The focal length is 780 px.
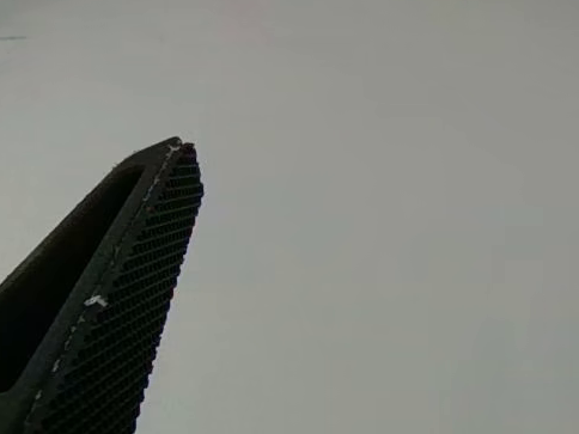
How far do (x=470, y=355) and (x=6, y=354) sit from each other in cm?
19.9

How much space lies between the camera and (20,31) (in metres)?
0.514

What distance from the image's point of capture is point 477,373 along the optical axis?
26.1 cm

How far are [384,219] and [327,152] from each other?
0.189 feet

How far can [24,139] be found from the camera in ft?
1.364

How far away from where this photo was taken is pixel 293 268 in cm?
31.5

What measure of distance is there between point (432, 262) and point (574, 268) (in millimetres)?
56

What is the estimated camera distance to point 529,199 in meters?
0.326

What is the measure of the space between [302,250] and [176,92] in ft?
0.498

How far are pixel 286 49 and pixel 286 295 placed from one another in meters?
0.199

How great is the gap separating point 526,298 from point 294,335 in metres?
0.087

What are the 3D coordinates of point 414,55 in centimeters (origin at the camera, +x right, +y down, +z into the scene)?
(7.1, -9.1, 43.2)

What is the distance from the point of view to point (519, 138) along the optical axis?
1.184 feet

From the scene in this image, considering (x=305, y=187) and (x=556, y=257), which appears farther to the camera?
(x=305, y=187)

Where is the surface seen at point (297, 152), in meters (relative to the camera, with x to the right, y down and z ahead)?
(0.005, -0.031, 0.375)

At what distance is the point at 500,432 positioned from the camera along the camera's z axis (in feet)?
0.793

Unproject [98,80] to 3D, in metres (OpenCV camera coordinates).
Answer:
(-0.102, -0.076, 0.453)

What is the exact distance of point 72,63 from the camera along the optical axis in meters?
0.475

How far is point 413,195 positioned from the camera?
33.9 centimetres
